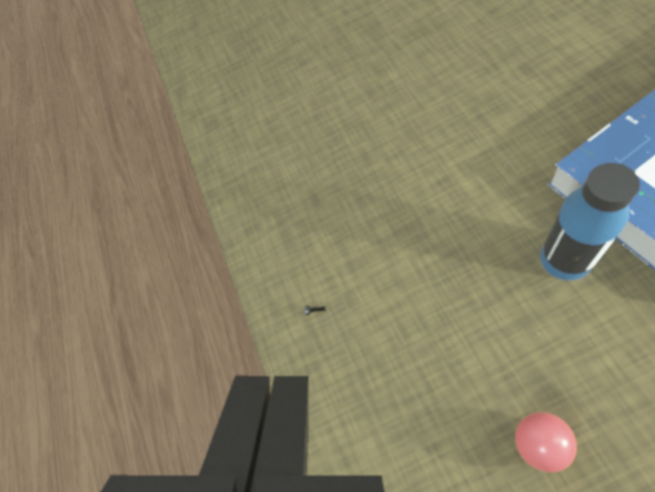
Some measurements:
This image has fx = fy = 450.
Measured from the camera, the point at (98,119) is 169.8 centimetres away.
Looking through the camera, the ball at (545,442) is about 31.1 centimetres away.
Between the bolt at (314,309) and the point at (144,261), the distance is 109.4 centimetres.
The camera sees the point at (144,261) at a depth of 137.3 centimetres.
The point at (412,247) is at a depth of 43.7 centimetres.
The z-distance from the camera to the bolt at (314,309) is 42.5 centimetres.
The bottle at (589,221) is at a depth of 31.0 centimetres.
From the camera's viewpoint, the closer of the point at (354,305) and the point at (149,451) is the point at (354,305).
